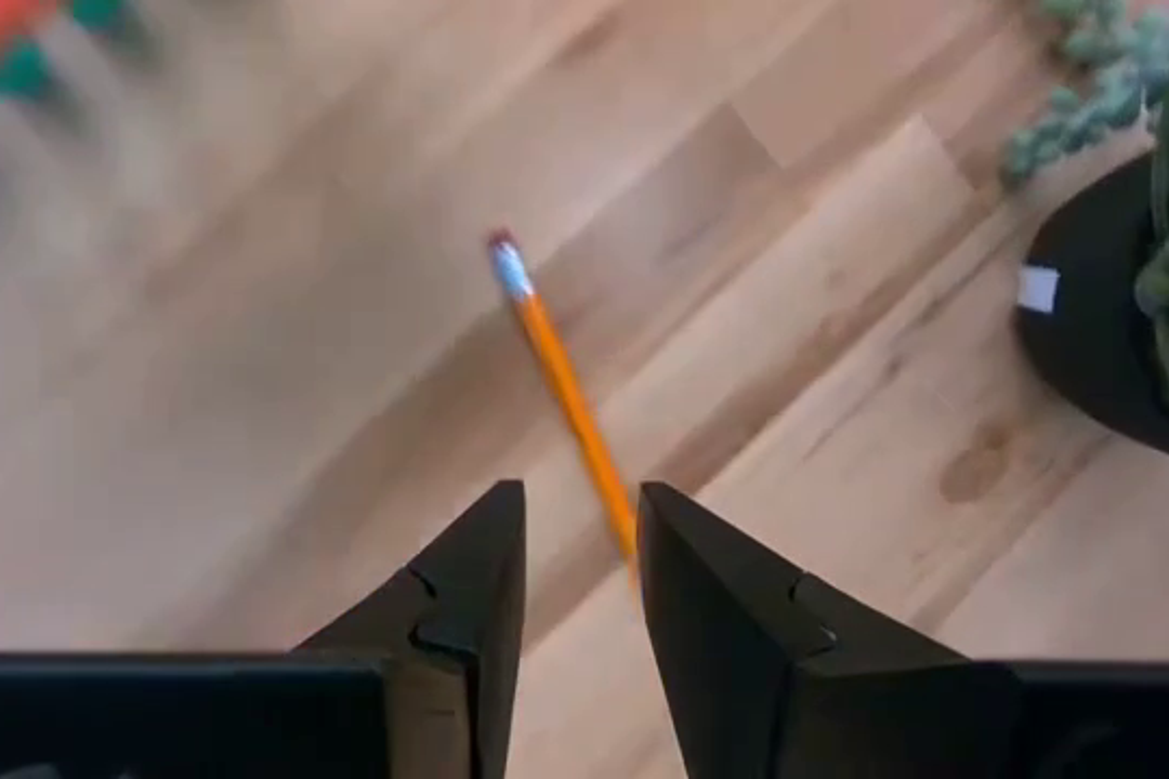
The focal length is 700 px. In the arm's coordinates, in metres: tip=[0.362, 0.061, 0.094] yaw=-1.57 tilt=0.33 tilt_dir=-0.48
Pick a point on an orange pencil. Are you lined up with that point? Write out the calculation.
Orange pencil: at (566, 394)
Where the gripper would land: (506, 438)
Error right in the image ~ 0.018 m
Error up in the image ~ 0.014 m
Image right, in the arm's axes = (cos(yaw), sin(yaw)) = (cos(-1.57), sin(-1.57)) = (0.001, -1.000)
Image up, in the arm's axes = (-sin(yaw), cos(yaw)) = (1.000, 0.001)
Move = error right * image right + error up * image up = 0.018 * (0.001, -1.000) + 0.014 * (1.000, 0.001) = (0.014, -0.018) m
New position = tip + move = (0.362, 0.061) + (0.014, -0.018) = (0.376, 0.043) m
Distance to move = sqrt(0.014**2 + (-0.018)**2) = 0.023 m
Lined up (within 0.02 m)? 0.023 >= 0.02, so no
